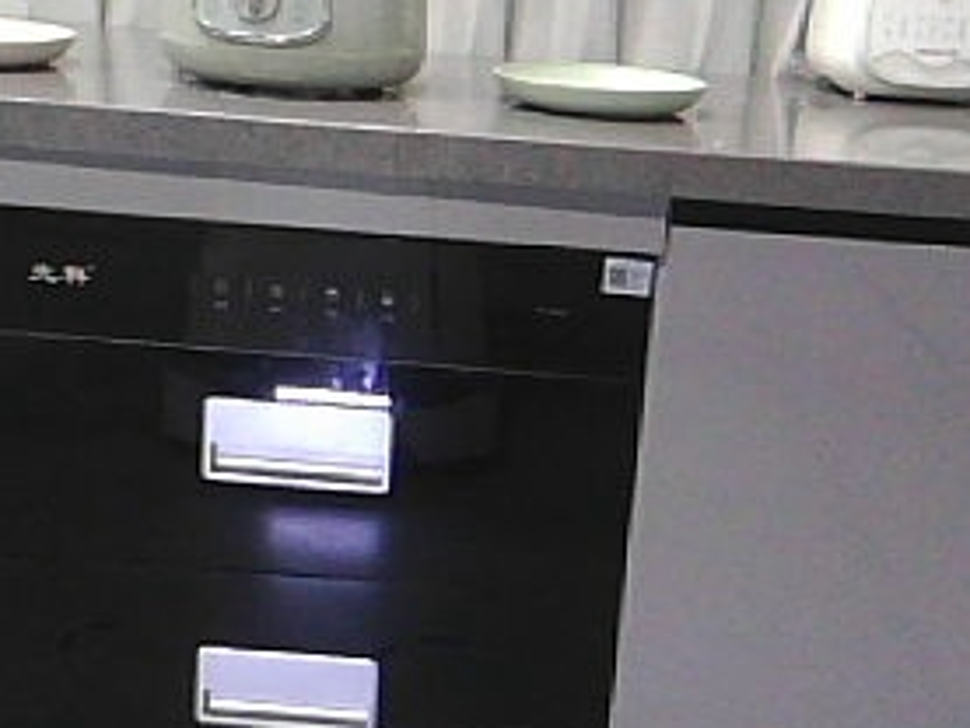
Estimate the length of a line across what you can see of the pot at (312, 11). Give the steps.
Actual span ≈ 24.7 cm
Opposite edges: (158, 1), (424, 19)
Span in pixels = √((424 - 158)² + (19 - 1)²) = 267 px
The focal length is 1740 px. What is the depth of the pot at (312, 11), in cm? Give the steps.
Depth = focal length · actual span / span in pixels = 1740 · 24.7 / 267 = 161.0 cm
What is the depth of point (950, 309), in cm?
142.7
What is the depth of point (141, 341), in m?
1.468
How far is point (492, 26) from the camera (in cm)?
200.9
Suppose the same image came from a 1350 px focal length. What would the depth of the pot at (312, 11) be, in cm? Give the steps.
Depth = focal length · actual span / span in pixels = 1350 · 24.7 / 267 = 124.9 cm
